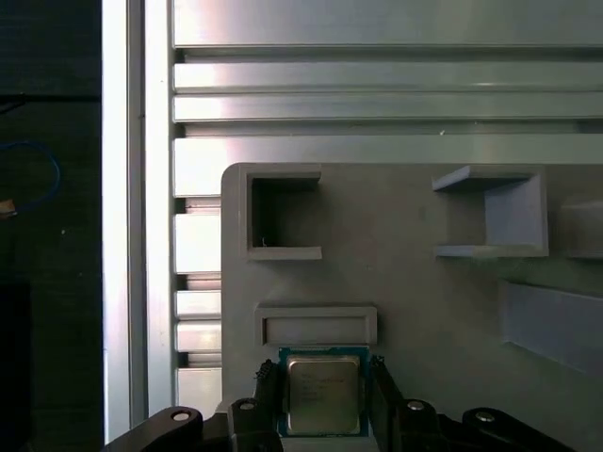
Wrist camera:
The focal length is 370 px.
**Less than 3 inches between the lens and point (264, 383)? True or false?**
false

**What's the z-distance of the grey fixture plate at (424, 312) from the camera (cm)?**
Depth: 18.8 centimetres.

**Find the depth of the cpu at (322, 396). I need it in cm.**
I'd say 14.5 centimetres.

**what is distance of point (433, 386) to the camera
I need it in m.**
That's 0.188 metres.

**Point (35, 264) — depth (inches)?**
Roughly 40.4 inches.

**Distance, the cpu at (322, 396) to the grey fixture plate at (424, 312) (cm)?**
7.3 centimetres or so.

